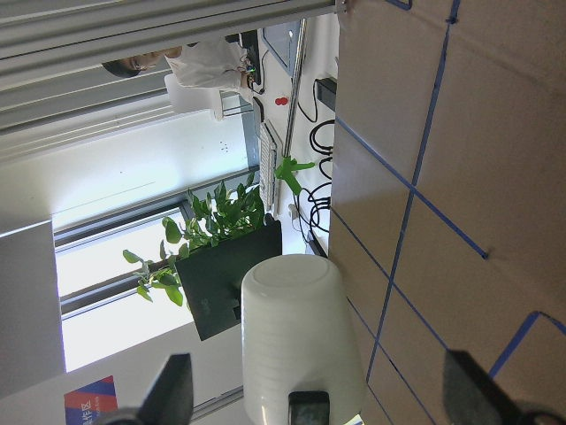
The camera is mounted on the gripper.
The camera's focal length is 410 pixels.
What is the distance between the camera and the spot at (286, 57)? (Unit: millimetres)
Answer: 1021 millimetres
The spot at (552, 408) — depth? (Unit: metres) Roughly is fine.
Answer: 0.53 metres
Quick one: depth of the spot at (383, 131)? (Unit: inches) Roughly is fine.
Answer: 26 inches
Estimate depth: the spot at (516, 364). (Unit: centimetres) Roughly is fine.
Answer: 56 centimetres
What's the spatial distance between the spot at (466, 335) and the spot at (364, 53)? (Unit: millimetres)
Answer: 467 millimetres
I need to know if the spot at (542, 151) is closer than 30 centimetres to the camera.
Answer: No
